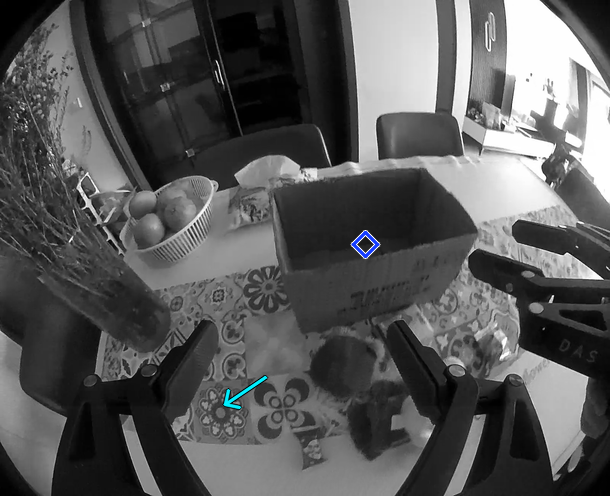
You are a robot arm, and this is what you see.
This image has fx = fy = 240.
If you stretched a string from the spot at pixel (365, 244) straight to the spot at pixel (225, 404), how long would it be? 13.8 inches
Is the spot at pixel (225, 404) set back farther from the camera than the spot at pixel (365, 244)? no
